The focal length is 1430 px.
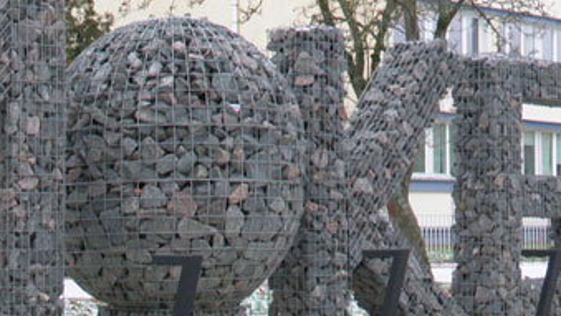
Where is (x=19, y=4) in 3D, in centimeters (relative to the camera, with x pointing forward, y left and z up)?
(1002, 185, 109)

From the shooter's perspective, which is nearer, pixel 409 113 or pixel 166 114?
pixel 166 114

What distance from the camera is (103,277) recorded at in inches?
409

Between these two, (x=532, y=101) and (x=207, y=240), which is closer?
(x=207, y=240)

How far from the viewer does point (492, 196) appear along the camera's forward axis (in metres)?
13.3

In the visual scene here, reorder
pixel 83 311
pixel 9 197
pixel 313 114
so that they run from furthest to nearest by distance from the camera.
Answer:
pixel 83 311 → pixel 313 114 → pixel 9 197

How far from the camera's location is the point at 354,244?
1222 cm

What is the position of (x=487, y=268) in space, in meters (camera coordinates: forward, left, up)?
(13.27, -1.89, -1.02)

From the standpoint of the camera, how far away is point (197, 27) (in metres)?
10.7

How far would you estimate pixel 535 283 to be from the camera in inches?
552

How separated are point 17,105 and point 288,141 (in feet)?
6.95

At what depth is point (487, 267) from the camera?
43.5ft

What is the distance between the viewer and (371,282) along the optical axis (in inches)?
491

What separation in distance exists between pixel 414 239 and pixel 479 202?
3793mm

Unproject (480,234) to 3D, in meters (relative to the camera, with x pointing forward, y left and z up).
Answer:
(13.29, -1.84, -0.70)

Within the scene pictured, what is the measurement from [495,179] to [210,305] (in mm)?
3763

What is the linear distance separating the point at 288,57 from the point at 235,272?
2.32 metres

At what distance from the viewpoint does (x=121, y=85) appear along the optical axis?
33.8 feet

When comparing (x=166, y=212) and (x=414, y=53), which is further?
(x=414, y=53)

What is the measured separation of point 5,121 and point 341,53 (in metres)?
3.45

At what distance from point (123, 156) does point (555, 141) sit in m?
31.8

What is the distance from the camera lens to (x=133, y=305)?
34.6ft

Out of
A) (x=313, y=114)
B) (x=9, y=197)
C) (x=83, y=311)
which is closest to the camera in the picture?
(x=9, y=197)
